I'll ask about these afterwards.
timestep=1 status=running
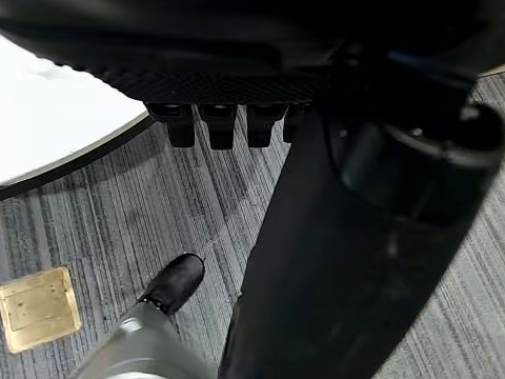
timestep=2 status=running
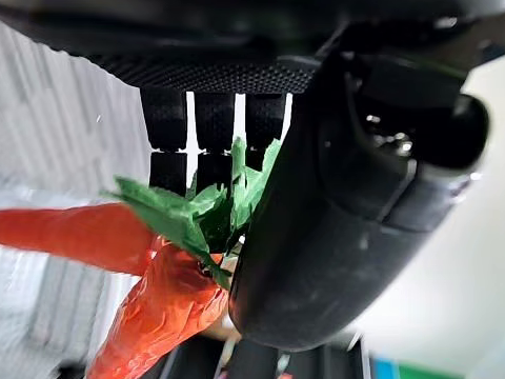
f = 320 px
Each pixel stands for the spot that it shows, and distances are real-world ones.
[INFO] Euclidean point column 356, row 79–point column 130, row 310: 123 millimetres
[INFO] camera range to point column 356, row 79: 54 millimetres
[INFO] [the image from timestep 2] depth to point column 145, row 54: 60 millimetres
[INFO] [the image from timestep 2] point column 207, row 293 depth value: 114 millimetres
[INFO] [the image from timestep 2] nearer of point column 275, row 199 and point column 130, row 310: point column 275, row 199
